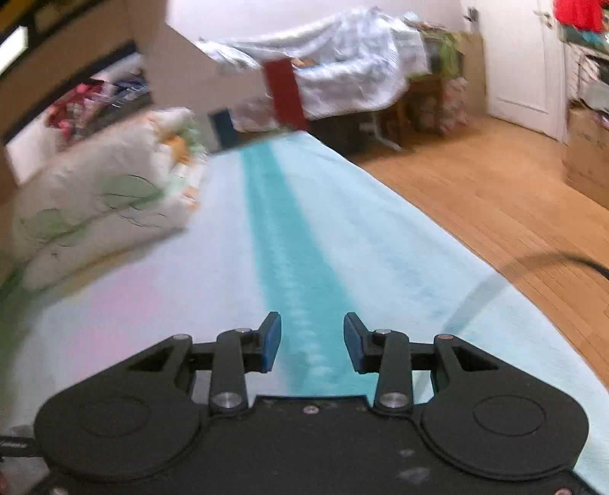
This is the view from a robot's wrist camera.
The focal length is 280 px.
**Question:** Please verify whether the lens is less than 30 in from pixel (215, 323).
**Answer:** yes

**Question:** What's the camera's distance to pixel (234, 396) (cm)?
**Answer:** 5.8 cm

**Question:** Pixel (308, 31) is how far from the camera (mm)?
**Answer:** 1485 mm

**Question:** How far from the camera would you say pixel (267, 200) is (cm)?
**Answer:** 63.5 cm

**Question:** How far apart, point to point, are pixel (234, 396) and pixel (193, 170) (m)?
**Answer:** 0.825 m

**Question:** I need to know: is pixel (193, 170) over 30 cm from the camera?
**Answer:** yes

